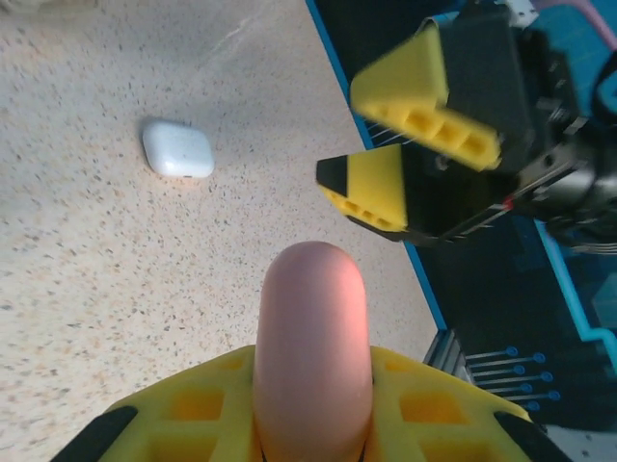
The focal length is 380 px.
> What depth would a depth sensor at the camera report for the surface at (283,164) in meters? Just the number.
0.442
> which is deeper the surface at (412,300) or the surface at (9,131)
surface at (412,300)
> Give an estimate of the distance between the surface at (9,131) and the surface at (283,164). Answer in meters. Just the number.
0.268
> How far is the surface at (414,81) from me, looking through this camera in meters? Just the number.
0.140
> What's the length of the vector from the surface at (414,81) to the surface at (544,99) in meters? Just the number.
0.058
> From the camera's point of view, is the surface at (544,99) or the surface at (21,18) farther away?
surface at (21,18)
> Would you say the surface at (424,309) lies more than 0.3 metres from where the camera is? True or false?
True
